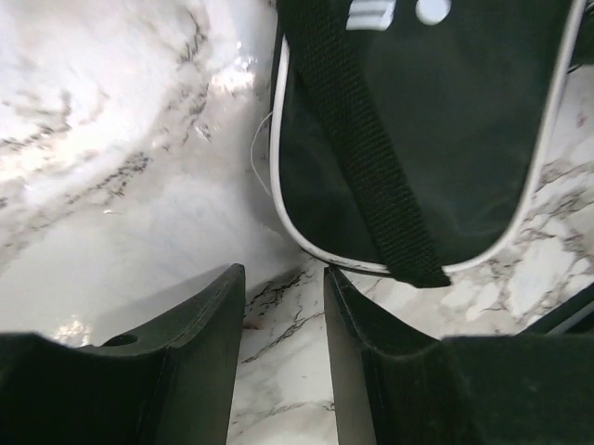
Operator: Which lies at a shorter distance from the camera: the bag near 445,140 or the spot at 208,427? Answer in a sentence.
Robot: Of the bag near 445,140 and the spot at 208,427, the lower depth value goes to the spot at 208,427.
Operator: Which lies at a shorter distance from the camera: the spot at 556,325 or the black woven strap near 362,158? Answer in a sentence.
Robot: Of the spot at 556,325 and the black woven strap near 362,158, the lower depth value goes to the black woven strap near 362,158.
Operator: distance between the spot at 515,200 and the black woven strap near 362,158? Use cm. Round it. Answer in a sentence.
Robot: Going straight from the spot at 515,200 to the black woven strap near 362,158 covers 6 cm.
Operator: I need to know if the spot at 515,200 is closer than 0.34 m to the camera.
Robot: yep
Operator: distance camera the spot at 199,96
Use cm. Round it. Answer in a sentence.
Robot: In camera coordinates, the spot at 199,96 has a depth of 14 cm.
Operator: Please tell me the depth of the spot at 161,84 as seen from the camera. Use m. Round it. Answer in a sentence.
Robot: From the lens, the spot at 161,84 is about 0.13 m away.
